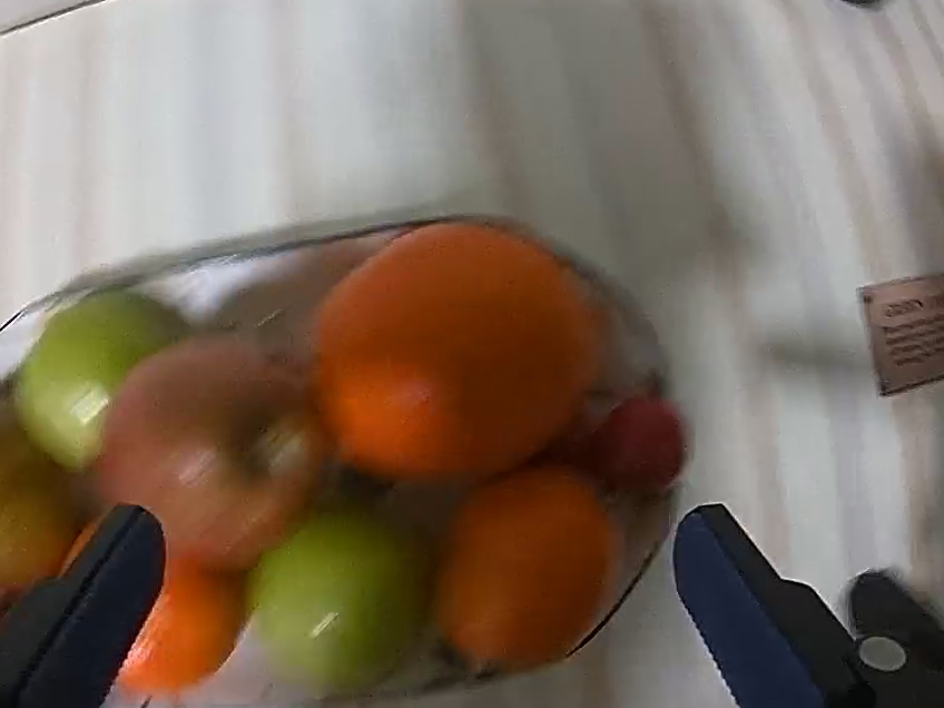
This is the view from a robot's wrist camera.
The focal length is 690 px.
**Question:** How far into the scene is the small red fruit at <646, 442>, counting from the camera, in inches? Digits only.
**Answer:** 7.7

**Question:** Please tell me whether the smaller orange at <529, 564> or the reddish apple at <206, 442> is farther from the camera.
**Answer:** smaller orange

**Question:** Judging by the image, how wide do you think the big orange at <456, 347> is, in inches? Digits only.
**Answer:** 3.3

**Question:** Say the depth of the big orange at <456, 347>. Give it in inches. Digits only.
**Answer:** 6.8

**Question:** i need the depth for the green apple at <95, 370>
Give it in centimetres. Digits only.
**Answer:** 19.6

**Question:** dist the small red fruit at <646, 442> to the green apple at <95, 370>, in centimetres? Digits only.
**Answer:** 17.0

